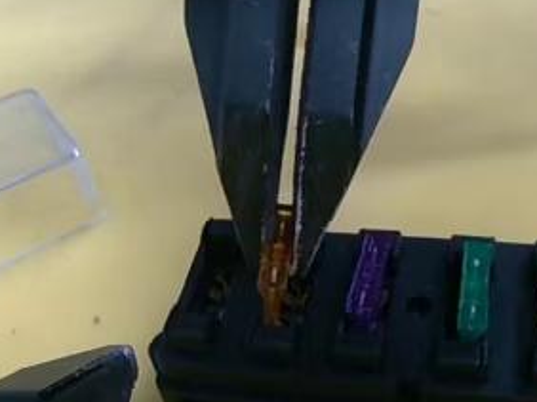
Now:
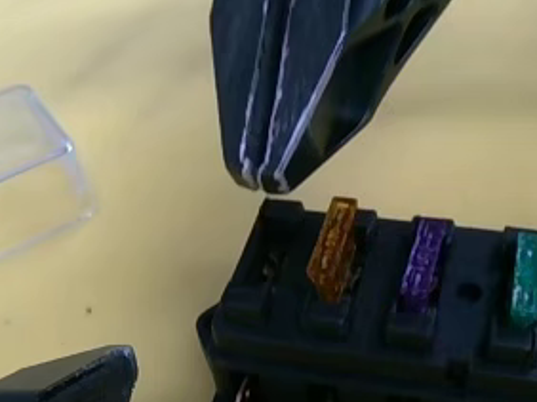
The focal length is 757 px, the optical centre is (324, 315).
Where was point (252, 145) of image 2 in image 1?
moved
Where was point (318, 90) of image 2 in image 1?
moved
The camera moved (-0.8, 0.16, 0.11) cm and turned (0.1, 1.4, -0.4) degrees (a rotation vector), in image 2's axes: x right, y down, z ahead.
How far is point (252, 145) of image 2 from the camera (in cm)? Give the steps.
In image 1: it moved, so can't triangulate
Depth ≈ 9.1 cm
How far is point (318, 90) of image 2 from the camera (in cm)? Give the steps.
In image 1: it moved, so can't triangulate
Depth ≈ 9.0 cm
